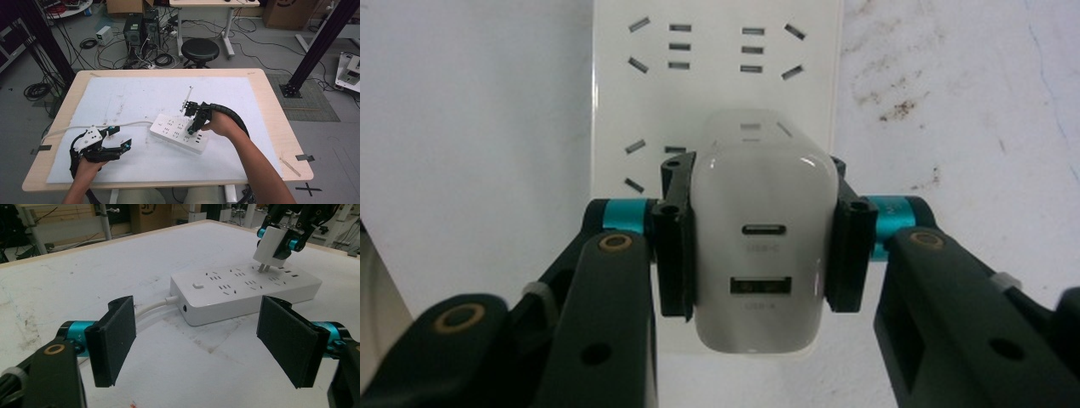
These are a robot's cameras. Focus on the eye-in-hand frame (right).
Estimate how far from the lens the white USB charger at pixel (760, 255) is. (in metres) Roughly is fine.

~0.09m

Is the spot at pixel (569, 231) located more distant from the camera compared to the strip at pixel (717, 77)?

Yes

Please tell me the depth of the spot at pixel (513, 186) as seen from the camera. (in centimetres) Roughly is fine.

~16cm

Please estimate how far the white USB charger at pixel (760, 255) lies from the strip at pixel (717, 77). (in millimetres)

~72mm

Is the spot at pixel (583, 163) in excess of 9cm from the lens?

Yes

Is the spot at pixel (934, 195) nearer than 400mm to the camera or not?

Yes

